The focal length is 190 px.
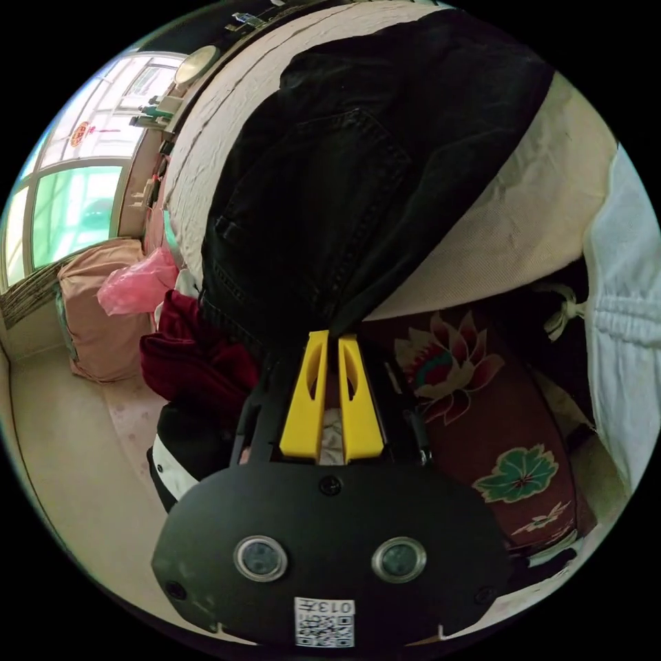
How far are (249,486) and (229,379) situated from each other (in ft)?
1.218

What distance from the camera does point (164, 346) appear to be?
288mm

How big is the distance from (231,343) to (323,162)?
0.363m

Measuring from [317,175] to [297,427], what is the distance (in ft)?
0.744

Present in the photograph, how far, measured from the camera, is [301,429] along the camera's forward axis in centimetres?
6.8

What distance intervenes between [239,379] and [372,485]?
383 millimetres

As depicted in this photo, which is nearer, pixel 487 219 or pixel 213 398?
pixel 487 219

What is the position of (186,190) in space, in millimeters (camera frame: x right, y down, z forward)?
(-443, -442, 381)

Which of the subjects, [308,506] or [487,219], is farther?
[487,219]

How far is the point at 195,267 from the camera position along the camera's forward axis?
39.0 centimetres

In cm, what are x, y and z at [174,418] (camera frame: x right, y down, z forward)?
(-30.1, 15.6, 27.6)

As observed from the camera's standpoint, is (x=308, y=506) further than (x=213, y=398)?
No

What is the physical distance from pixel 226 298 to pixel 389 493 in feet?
0.927

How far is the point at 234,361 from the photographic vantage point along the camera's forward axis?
1.215ft

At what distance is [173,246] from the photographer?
1.512 feet

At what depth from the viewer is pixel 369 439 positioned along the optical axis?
0.065 m

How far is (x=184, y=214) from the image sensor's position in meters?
0.395

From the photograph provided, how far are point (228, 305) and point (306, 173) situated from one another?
0.199m

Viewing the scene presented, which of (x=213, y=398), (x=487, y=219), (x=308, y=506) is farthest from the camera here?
(x=213, y=398)

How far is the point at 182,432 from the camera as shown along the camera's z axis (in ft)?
0.893

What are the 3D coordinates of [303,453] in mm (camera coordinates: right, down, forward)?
(-10, 41, 60)

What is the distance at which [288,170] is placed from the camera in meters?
0.172

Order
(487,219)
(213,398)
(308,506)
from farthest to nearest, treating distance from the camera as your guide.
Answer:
(213,398), (487,219), (308,506)
